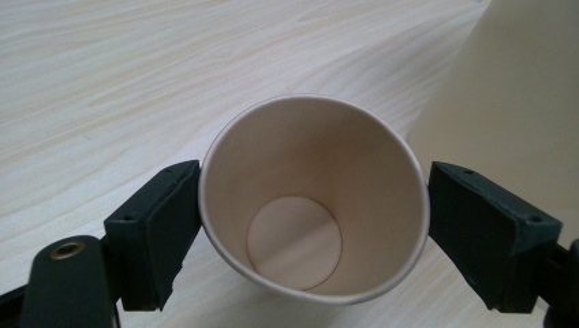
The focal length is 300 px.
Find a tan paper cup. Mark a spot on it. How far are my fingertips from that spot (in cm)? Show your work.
Where the fingertips would meet: pixel (314, 183), depth ≈ 11.4 cm
Tan paper cup: pixel (314, 207), depth ≈ 17.4 cm
Forward = object depth − fingertip depth = 17.4 − 11.4 = 6.0 cm
Right of the fingertips ≈ 0.5 cm
Down from the fingertips ≈ 1.8 cm
Distance = √(forward² + right² + down²) = √(6.0² + 0.5² + 1.8²) = 6.3 cm
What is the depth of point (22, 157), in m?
0.183
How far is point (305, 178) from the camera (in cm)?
16.2
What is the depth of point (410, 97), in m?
0.223
